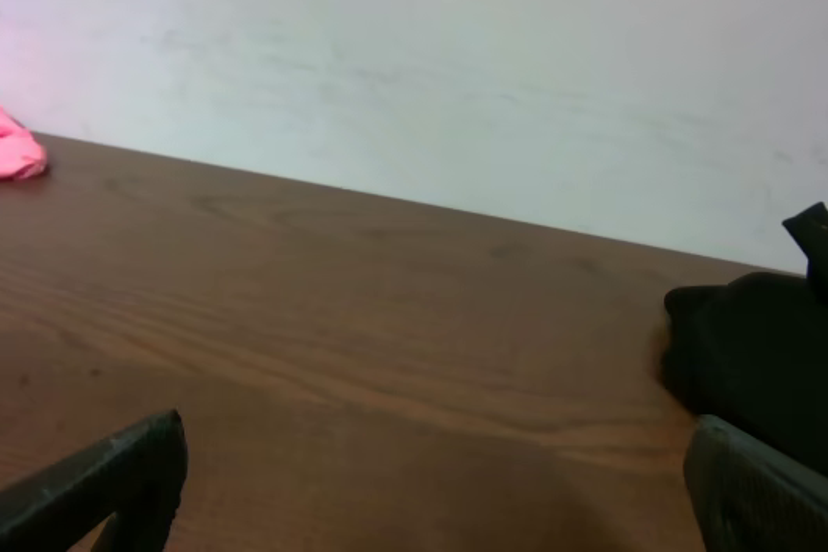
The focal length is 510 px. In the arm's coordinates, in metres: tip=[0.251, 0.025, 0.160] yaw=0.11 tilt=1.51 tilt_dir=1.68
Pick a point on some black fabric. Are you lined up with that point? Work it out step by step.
Black fabric: pixel (803, 355)
Going straight down, the gripper lands: below the image
Error right in the image ≈ 0.218 m
Error up in the image ≈ 0.165 m
Image right, in the arm's axes = (cos(yaw), sin(yaw)) = (cos(0.11), sin(0.11)) = (0.994, 0.110)
Image up, in the arm's axes = (-sin(yaw), cos(yaw)) = (-0.110, 0.994)
Move = error right × image right + error up × image up = 0.218 × (0.994, 0.110) + 0.165 × (-0.110, 0.994) = (0.199, 0.188) m
Target = tip + move = (0.251, 0.025) + (0.199, 0.188) = (0.450, 0.213) m
Length of the move = √(0.199² + 0.188²) = 0.274 m
Lined up (within 0.02 m)? 0.274 ≥ 0.02, so no
